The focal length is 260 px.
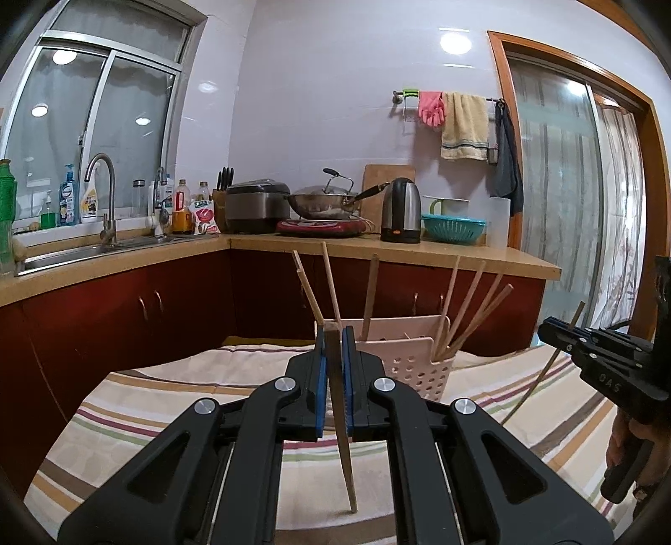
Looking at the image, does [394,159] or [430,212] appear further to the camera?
[394,159]

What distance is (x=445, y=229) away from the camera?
939mm

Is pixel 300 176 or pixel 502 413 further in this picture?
pixel 300 176

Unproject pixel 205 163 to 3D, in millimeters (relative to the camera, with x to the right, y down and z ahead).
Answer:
(-809, -668, 1364)

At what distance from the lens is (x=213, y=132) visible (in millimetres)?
1362

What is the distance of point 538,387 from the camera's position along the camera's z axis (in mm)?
343

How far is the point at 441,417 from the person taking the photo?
67 mm

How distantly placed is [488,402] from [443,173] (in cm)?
109.2

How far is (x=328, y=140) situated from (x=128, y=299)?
1220 millimetres

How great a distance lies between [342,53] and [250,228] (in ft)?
3.931

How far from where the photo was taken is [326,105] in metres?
1.254

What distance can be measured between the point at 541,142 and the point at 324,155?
137.5 centimetres

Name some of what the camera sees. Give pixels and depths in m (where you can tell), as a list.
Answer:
- L-shaped kitchen counter [461, 252]
- striped tablecloth [168, 398]: 0.313 m
- pale pink perforated utensil holder [413, 361]: 0.287 m
- sink [84, 252]

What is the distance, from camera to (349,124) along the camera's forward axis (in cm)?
123.9

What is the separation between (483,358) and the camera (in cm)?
50.2

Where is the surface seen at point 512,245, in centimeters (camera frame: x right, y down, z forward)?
(86.1, -12.5, 104.3)

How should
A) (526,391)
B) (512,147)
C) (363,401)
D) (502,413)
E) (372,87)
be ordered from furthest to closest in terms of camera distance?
1. (372,87)
2. (512,147)
3. (526,391)
4. (502,413)
5. (363,401)

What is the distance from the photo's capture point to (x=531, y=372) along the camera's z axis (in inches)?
15.52
